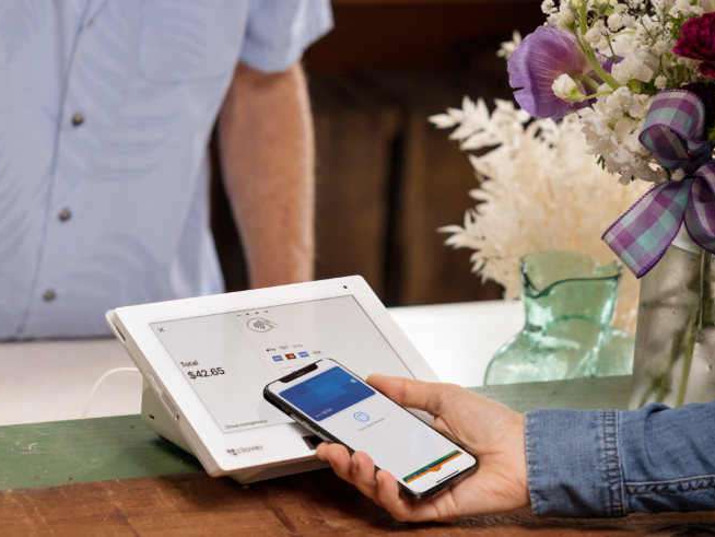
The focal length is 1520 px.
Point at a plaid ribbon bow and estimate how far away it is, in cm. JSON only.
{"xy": [703, 198], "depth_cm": 105.0}
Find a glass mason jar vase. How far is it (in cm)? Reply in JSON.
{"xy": [713, 327], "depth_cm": 111.9}
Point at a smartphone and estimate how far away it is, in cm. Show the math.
Position in the image: (372, 427)
Endpoints: (281, 378), (463, 478)
Size in the image = √((463 − 281)² + (478 − 378)²) = 208 px
Physical size ≈ 13.8 cm
Distance from the camera = focal length × physical size ÷ size in the image = 1520 × 13.8 ÷ 208 = 100.8 cm
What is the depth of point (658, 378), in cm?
114.8
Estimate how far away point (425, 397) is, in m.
1.049
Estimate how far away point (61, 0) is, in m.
1.486
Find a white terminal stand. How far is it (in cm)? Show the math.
Position in the image: (248, 372)
Endpoints: (143, 393), (405, 336)
Size in the image = √((405 − 143)² + (393 − 336)²) = 268 px
Physical size ≈ 18.5 cm
Distance from the camera = focal length × physical size ÷ size in the image = 1520 × 18.5 ÷ 268 = 104.9 cm
